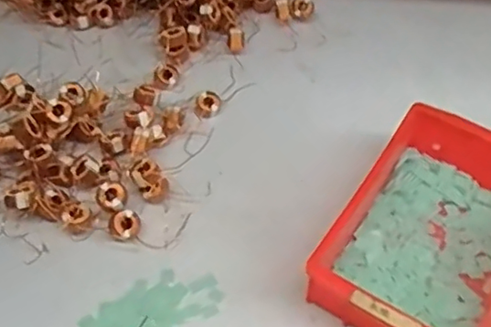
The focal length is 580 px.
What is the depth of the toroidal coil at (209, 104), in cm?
57.2
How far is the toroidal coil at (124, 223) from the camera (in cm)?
47.9
